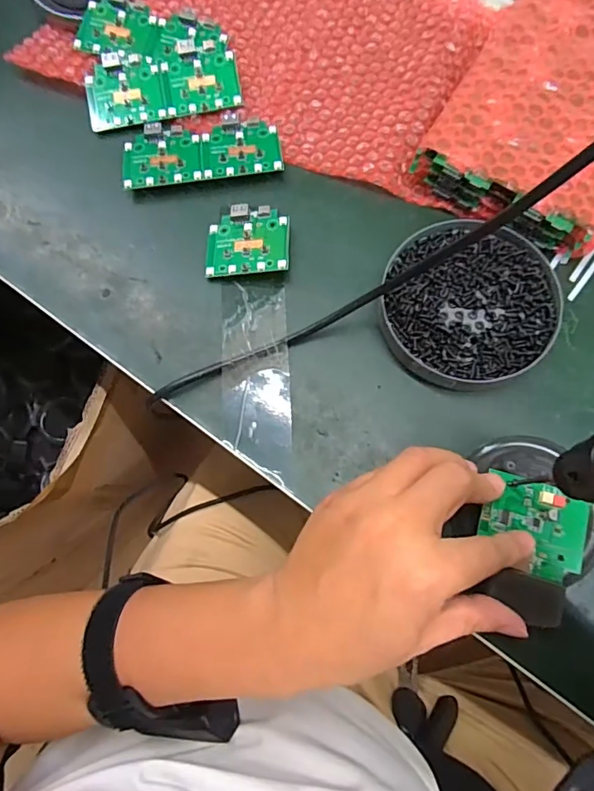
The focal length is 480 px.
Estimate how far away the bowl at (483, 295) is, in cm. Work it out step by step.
Edge pixels: (379, 304), (564, 304)
Actual span ~ 12.3 cm
Apparent span = 564 - 379 = 185 px
Distance from the camera = focal length * actual span / apparent span = 480 * 12.3 / 185 = 31.9 cm
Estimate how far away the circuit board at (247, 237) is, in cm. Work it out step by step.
Edge pixels: (206, 243), (289, 242)
Actual span ~ 5.9 cm
Apparent span = sqrt((289 - 206)**2 + (243 - 242)**2) = 83 px
Distance from the camera = focal length * actual span / apparent span = 480 * 5.9 / 83 = 34.1 cm
